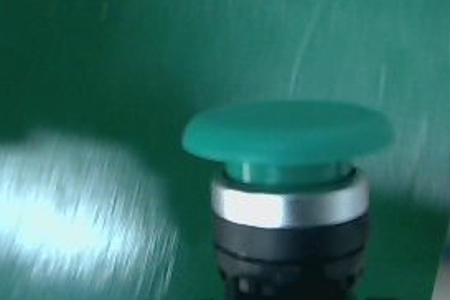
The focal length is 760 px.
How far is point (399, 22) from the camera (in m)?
0.23
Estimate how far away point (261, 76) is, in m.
0.22
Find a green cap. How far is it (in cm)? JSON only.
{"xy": [269, 144], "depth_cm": 13.8}
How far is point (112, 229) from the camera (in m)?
0.22
